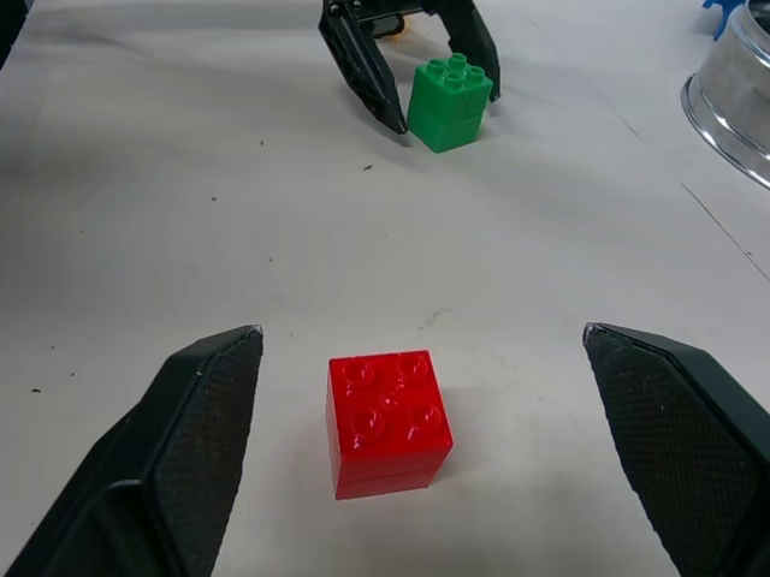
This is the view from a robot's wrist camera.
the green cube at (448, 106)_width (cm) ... 4
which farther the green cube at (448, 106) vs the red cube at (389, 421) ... green cube
